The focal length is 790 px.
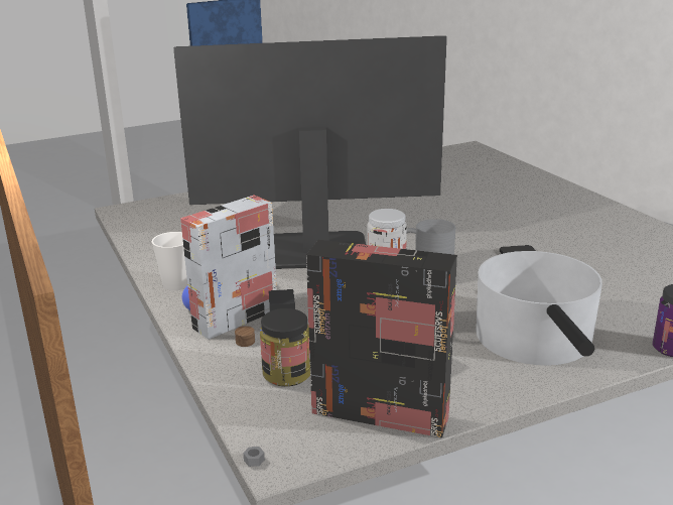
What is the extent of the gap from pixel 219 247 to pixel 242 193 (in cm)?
33.5

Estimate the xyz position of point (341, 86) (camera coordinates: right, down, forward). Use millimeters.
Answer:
(9, -332, 1585)

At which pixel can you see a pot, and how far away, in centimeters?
(535, 322), 128.4 centimeters

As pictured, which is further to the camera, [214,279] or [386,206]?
[386,206]

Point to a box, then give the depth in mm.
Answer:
(229, 264), 1381 mm

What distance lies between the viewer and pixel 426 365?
110.4cm

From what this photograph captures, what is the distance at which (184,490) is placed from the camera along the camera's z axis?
7.084ft

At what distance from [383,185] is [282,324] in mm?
537

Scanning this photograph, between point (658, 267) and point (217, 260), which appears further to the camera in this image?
point (658, 267)

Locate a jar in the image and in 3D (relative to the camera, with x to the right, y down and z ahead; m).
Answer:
[285, 347], at (-0.079, 0.147, 1.230)

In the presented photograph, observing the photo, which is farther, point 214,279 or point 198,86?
point 198,86

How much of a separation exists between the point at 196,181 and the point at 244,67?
0.860ft

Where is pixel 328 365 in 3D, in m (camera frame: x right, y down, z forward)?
(-0.011, 0.164, 1.155)

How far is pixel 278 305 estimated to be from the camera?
1.40 metres

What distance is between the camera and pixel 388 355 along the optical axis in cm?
111.7

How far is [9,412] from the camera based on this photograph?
2487mm

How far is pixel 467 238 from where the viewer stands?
5.857 ft

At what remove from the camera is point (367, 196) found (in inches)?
66.36

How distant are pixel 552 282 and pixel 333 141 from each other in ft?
1.69

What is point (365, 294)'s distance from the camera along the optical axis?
1088mm

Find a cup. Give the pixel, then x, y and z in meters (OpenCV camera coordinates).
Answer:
[170, 260], at (-0.324, 0.016, 1.538)
